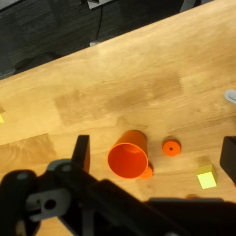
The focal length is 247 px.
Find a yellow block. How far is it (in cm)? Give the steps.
Pixel: (206, 177)
Endpoints: (204, 166), (209, 187)
Apparent span = sqrt((209 - 204)^2 + (187 - 166)^2) = 22 px
Actual span: about 4.2 cm
Depth = focal length * actual span / apparent span = 247 * 4.2 / 22 = 47.2 cm
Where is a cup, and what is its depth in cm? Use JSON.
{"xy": [133, 141], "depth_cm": 45.2}
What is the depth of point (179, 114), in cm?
48.6
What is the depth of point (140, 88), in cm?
48.6
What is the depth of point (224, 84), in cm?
44.7
